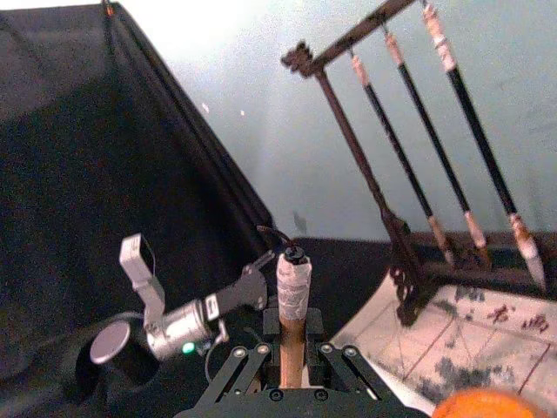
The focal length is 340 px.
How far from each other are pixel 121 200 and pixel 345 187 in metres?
0.602

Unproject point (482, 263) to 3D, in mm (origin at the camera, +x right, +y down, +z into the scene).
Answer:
(217, 57, 357)

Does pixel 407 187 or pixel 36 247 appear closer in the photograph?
pixel 407 187

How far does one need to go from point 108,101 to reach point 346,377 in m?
1.000

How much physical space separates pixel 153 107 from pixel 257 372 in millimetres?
975

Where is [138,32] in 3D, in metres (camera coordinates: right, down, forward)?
(-0.387, -0.498, 0.957)

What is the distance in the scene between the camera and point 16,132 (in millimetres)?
836

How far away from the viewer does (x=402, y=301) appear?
436 mm

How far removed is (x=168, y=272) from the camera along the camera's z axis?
952 millimetres

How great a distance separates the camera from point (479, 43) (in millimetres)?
355

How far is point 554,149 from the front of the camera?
358mm

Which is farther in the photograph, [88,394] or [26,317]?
[26,317]

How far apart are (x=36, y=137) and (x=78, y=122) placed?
105 millimetres

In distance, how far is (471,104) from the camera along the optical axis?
27.1 centimetres

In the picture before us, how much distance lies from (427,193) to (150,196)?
2.359 ft

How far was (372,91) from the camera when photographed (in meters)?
0.334

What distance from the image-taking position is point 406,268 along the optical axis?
17.21 inches

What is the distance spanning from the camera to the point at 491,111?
38.5 cm

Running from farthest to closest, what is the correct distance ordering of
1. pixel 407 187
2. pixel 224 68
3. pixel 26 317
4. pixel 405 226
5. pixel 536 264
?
pixel 26 317 > pixel 224 68 > pixel 407 187 > pixel 405 226 > pixel 536 264

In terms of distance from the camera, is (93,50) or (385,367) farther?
(93,50)

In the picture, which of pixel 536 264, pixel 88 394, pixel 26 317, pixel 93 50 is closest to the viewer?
pixel 536 264

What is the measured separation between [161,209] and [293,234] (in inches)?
15.05

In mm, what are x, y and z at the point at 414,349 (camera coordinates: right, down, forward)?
(162, 165, 399)
